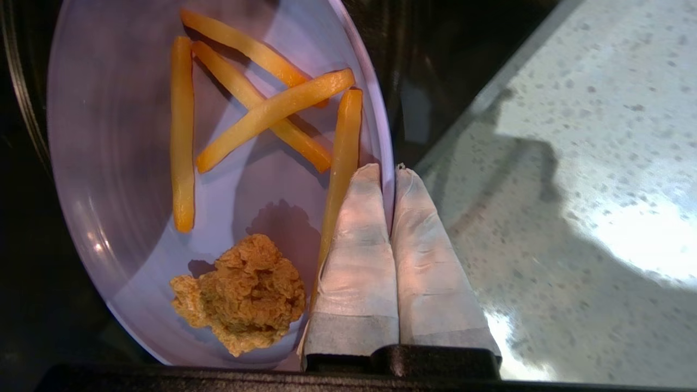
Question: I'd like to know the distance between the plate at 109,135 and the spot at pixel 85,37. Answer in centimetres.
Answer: 4.9 cm

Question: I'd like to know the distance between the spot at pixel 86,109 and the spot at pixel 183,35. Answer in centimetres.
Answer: 6.4 cm

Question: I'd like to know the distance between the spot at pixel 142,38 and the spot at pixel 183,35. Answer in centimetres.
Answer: 2.0 cm

